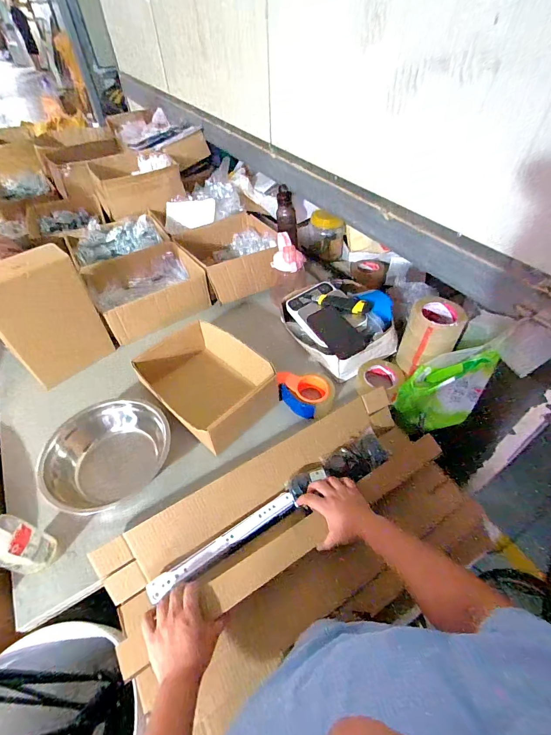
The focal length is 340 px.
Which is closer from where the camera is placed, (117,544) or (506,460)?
(117,544)

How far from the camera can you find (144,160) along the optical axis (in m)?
1.404

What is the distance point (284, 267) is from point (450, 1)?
1.927 feet

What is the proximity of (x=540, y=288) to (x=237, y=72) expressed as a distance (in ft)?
3.731

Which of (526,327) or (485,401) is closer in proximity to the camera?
(526,327)

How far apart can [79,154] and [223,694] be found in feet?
6.146

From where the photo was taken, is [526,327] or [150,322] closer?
[526,327]

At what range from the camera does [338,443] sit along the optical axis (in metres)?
0.779

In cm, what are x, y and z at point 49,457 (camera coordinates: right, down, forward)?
(-44.3, 17.6, 66.8)

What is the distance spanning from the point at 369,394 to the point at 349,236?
2.415ft

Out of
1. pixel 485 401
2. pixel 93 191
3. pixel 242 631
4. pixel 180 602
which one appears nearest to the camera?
pixel 180 602

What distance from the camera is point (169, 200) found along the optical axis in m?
1.358

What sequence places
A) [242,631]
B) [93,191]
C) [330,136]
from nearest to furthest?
1. [242,631]
2. [330,136]
3. [93,191]

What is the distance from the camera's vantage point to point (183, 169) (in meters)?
1.466

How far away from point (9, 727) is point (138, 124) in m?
2.327

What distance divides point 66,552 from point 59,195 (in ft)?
4.746

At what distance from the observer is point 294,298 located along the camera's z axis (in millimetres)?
966

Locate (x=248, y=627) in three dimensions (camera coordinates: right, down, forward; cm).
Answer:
(-4.6, 44.7, 58.6)

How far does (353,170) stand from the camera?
865 millimetres

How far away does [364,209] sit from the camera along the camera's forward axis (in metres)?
0.879

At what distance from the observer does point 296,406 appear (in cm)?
80.2

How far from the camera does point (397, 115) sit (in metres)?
0.701

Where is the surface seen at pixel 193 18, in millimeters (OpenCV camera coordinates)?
(-294, -1252, 1223)
